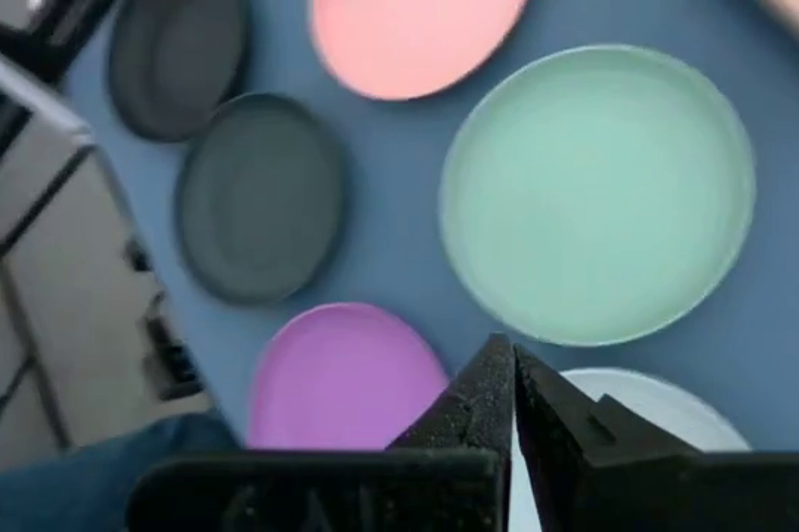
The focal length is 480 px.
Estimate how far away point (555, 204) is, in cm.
34.4
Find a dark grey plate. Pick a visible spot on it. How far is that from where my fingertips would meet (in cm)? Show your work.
Where the fingertips would meet: pixel (503, 349), depth ≈ 10.9 cm
Dark grey plate: pixel (259, 186), depth ≈ 44.2 cm
Forward = object depth − fingertip depth = 44.2 − 10.9 = 33.3 cm
Right of the fingertips ≈ -19.3 cm
Down from the fingertips ≈ -9.4 cm
Straight-line distance = √(forward² + right² + down²) = √(33.3² + (-19.3)² + (-9.4)²) = 39.6 cm
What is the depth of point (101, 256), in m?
1.732
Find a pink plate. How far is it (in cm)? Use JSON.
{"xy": [352, 379], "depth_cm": 40.5}
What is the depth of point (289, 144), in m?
0.428
